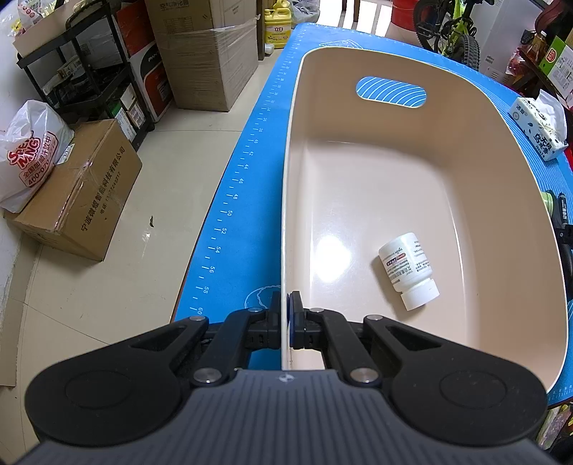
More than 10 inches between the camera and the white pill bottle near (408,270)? No
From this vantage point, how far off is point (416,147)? Depth: 11.2 inches.
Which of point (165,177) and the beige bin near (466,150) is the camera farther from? Farther: point (165,177)
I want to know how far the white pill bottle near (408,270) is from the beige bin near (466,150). I'd say 6.5 inches.
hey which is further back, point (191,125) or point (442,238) Looks like point (191,125).
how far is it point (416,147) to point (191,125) I'd say 36.2 inches.
